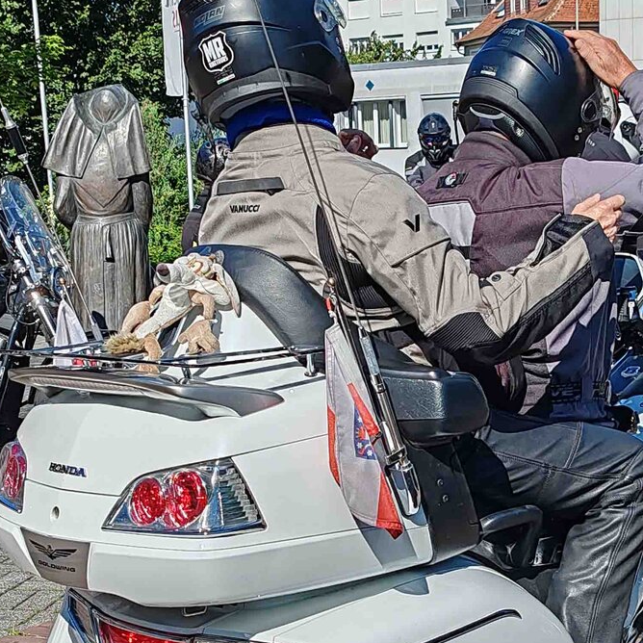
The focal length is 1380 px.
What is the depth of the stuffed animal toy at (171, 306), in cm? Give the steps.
Edge pixels: (221, 254), (140, 371)
Real size ≈ 30.5 cm
Apparent size = √((221 - 140)² + (371 - 254)²) = 142 px
Distance = focal length × real size / apparent size = 1380 × 30.5 / 142 = 296.4 cm
